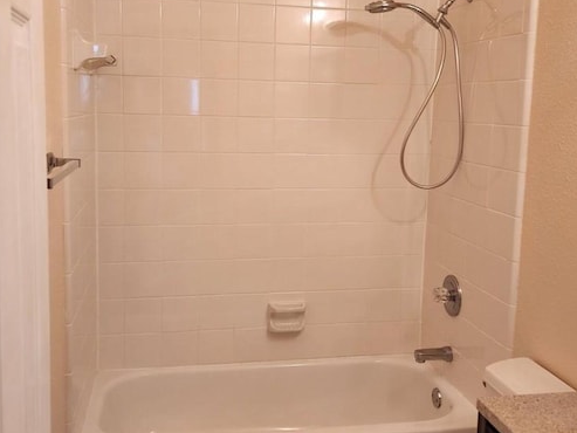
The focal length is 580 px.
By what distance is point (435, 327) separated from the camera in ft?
8.01

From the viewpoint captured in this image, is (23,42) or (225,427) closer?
(23,42)

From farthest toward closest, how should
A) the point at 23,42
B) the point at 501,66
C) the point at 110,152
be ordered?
the point at 110,152, the point at 501,66, the point at 23,42

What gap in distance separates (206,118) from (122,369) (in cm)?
108

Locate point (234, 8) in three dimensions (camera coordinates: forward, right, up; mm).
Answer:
(2246, -211, 816)

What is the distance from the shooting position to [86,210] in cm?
207

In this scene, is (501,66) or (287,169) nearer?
(501,66)

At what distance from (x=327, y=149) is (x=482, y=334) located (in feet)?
3.11

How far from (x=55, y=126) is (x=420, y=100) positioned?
149 cm

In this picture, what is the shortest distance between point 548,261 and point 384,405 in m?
1.13

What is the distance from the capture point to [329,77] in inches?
92.7

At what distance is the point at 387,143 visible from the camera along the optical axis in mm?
2437

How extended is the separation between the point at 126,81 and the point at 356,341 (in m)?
1.46

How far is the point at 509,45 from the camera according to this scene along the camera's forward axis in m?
1.81

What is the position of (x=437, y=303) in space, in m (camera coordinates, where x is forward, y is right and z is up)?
(2.42, 0.62, -0.36)

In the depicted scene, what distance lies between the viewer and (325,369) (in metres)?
2.52

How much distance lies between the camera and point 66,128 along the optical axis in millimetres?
1662

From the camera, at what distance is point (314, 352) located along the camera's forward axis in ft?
8.37

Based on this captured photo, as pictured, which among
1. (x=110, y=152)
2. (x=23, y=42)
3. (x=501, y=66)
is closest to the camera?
(x=23, y=42)

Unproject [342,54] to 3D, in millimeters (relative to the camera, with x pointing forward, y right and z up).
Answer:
(2345, 222, 667)

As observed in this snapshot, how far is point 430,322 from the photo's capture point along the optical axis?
8.23ft

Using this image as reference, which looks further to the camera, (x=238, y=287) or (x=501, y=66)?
(x=238, y=287)

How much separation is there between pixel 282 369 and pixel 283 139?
970 millimetres
